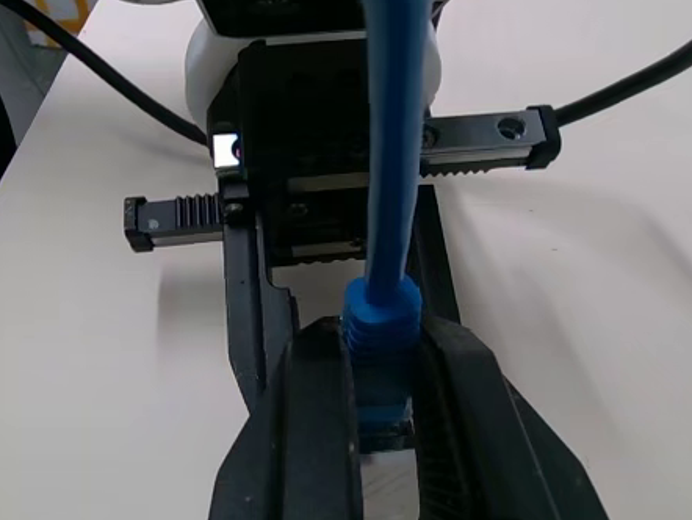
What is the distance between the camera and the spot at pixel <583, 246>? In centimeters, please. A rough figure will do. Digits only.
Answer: 20
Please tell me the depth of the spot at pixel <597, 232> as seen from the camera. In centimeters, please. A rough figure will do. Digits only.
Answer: 20
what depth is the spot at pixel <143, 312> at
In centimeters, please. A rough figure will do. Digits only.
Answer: 17
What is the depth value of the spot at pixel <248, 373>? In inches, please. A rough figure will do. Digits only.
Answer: 5
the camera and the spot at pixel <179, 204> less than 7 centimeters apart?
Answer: No
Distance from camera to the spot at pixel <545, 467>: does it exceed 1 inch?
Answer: Yes
